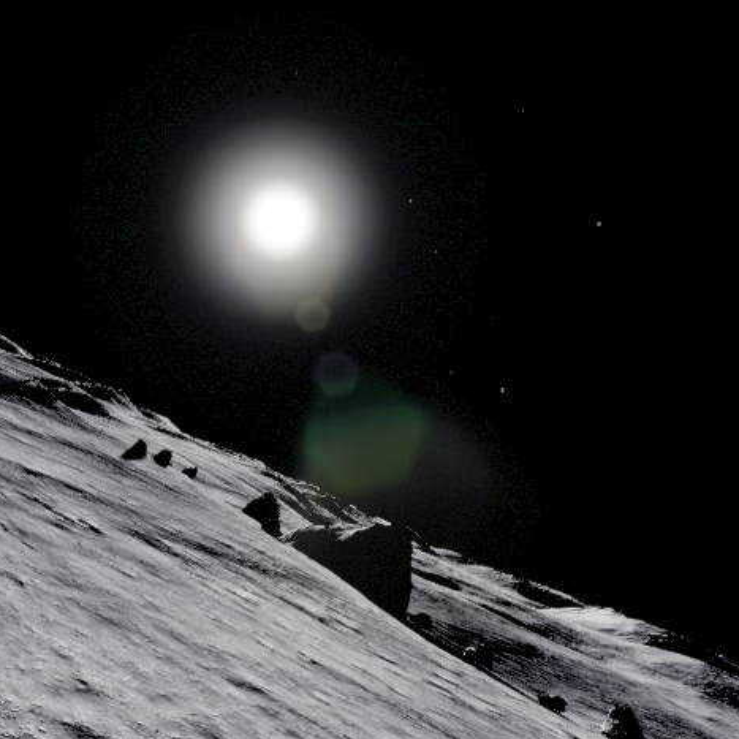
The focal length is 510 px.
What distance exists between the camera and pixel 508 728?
683 inches

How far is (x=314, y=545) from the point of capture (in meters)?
45.5

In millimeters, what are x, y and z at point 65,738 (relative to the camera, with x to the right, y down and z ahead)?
(-3921, 4706, 6400)

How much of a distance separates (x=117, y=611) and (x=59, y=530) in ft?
17.0

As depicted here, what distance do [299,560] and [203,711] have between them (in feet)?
82.1

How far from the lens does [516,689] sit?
92.4 ft

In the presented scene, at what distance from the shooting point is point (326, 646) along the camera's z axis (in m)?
16.6

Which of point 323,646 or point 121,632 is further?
point 323,646

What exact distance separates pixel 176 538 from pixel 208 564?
2.68 metres

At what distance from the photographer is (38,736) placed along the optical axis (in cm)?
617

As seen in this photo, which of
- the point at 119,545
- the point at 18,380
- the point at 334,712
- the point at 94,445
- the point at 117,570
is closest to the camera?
the point at 334,712

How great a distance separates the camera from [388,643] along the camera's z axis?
69.7 ft

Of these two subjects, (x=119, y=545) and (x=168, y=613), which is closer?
(x=168, y=613)

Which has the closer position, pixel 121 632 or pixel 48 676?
pixel 48 676

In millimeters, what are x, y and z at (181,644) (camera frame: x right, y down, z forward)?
(-4183, 5996, 11058)

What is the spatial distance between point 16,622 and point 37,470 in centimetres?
1564

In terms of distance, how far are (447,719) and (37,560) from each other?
11952mm

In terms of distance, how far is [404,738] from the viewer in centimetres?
1228

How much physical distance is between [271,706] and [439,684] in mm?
10235

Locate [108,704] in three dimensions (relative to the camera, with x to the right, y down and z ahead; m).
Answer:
(-3.97, 5.03, 7.56)

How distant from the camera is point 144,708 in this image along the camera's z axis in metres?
7.98

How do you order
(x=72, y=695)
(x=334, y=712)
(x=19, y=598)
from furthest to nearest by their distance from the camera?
1. (x=334, y=712)
2. (x=19, y=598)
3. (x=72, y=695)

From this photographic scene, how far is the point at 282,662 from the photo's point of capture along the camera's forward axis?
1318cm
